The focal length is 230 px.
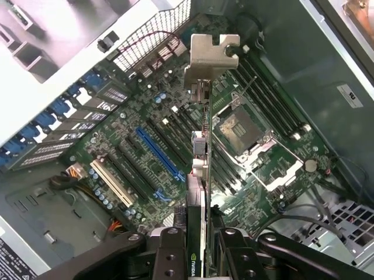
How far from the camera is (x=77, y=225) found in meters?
0.280

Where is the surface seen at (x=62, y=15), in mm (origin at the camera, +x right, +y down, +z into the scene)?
(-187, -193, 344)

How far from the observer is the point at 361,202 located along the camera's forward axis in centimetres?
35.3

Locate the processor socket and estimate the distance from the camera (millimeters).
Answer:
(243, 131), 348 millimeters

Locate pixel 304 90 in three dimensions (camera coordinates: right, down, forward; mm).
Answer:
(158, -71, 306)

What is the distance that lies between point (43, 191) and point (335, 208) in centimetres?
43.2

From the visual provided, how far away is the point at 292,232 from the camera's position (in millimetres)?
378

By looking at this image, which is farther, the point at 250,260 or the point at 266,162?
the point at 266,162

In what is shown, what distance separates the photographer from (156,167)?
34.9cm

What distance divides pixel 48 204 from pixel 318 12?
0.336m

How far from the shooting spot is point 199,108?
34.5cm

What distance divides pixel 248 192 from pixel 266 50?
209 mm

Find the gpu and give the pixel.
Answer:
(200, 175)

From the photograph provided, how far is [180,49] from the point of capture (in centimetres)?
31.0

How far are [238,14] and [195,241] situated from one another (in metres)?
0.290

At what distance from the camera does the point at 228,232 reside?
0.105m

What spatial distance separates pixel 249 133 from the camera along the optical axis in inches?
13.70

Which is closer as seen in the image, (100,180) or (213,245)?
(213,245)

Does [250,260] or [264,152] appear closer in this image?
[250,260]
